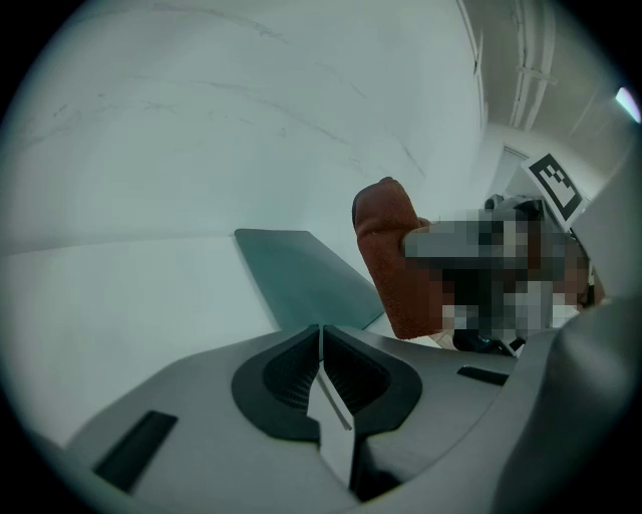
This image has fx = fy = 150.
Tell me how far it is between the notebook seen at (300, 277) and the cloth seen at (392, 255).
100 mm.
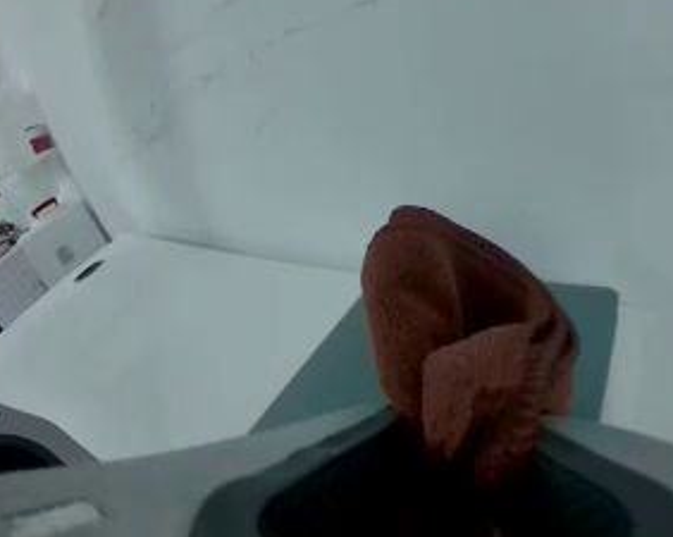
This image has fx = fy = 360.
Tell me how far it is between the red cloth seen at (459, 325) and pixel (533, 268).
96 mm.
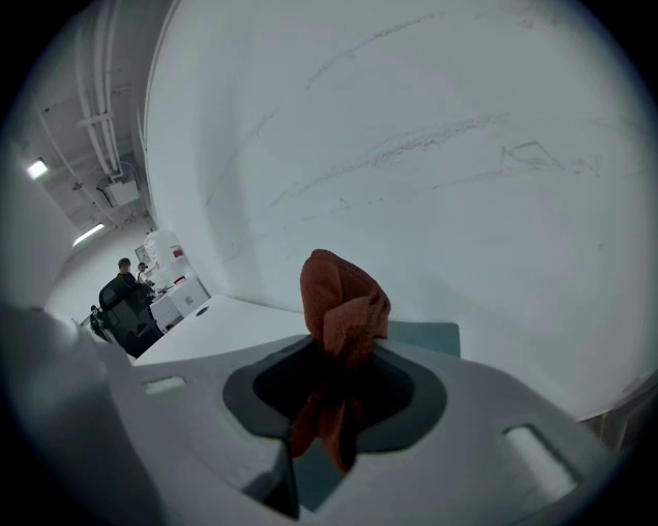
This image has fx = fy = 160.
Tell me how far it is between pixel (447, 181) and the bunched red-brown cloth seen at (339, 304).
131 mm.
